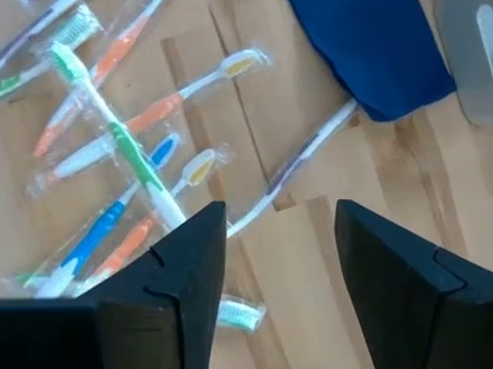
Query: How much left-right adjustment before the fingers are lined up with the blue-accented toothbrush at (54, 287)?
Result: 15.3cm left, approximately.
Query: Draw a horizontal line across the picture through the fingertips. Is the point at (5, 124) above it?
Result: Yes.
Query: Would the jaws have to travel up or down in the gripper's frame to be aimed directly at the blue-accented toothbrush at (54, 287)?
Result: Go down.
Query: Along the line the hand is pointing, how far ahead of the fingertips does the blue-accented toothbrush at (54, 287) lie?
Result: Around 12.7cm to go.
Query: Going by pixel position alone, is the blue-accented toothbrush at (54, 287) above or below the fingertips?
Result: In the photo, the blue-accented toothbrush at (54, 287) is below the fingertips.
